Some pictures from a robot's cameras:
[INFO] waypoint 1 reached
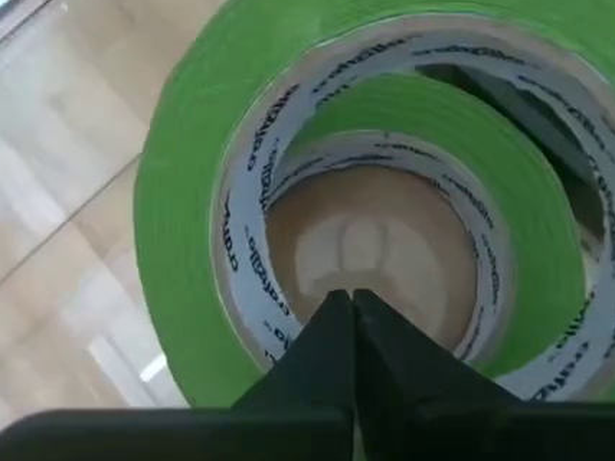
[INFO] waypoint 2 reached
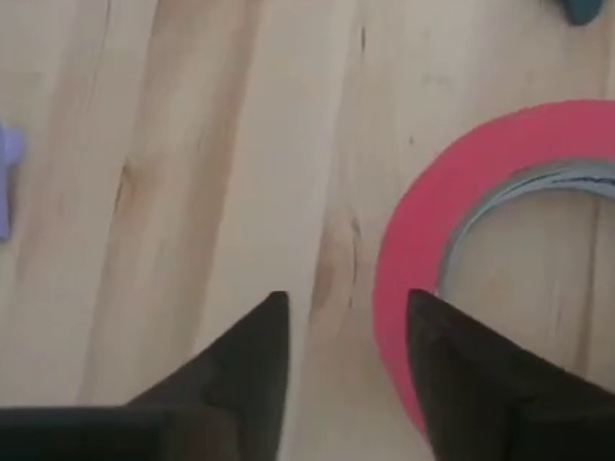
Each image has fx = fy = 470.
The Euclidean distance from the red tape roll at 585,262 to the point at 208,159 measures 14cm.
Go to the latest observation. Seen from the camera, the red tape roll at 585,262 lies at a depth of 15cm.
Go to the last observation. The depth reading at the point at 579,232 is 15cm.
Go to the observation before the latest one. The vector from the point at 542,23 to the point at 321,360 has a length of 7cm.
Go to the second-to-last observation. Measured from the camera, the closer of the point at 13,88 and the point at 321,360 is the point at 321,360.
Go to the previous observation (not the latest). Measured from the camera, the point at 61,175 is 17cm away.
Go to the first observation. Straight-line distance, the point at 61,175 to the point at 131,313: 6cm.
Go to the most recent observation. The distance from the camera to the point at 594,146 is 13cm.
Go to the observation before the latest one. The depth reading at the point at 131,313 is 16cm.
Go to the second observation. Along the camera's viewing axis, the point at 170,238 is 19cm out.
